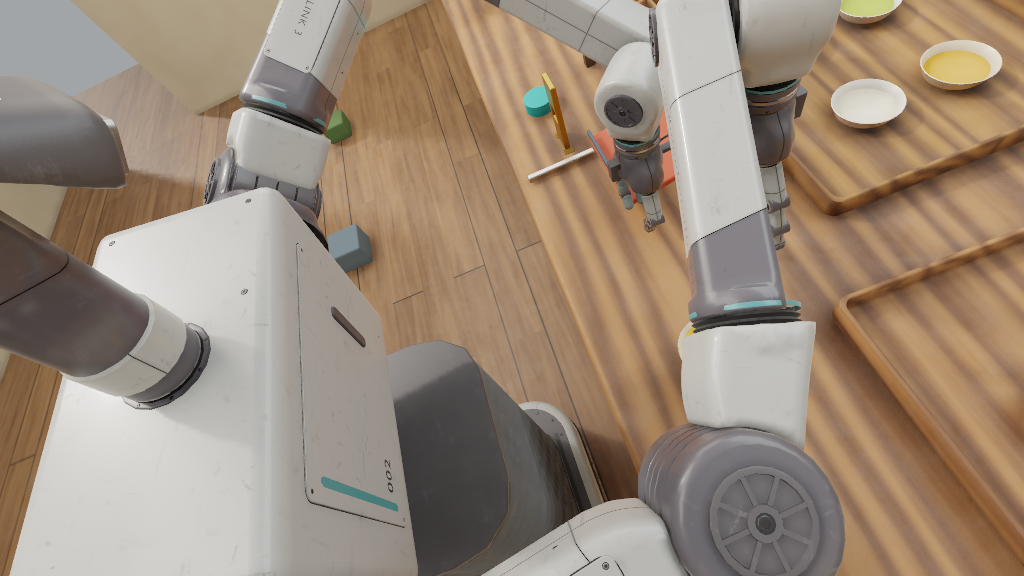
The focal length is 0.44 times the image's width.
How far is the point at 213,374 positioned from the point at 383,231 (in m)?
1.895

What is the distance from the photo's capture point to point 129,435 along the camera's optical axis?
12.71 inches

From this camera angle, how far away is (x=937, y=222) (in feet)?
2.380

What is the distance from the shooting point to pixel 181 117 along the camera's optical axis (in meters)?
3.254

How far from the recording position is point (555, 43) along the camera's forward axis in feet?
3.946

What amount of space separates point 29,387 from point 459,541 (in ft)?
9.729

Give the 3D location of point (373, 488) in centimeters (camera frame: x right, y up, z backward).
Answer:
(-12.9, -18.7, -43.7)

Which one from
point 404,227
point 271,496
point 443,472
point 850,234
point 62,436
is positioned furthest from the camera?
point 404,227

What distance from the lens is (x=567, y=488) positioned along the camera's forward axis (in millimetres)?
1130

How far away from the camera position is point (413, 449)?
0.662 m

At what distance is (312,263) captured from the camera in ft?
1.528

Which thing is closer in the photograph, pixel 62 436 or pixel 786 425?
pixel 786 425

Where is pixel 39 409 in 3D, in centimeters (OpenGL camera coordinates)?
(-228.5, -58.8, -226.5)

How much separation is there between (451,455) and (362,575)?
0.905 ft

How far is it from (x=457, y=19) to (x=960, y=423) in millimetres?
1450

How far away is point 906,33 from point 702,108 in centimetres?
90.0

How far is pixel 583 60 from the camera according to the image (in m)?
1.141

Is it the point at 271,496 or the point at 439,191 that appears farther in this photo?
the point at 439,191

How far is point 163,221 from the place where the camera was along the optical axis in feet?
1.424

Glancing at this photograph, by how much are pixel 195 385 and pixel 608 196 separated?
76.7 centimetres

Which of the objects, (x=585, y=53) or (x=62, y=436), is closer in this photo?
(x=62, y=436)

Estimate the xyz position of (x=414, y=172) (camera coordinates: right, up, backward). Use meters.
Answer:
(-0.478, 0.567, -2.298)

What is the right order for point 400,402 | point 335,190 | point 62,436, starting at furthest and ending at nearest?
point 335,190 > point 400,402 > point 62,436
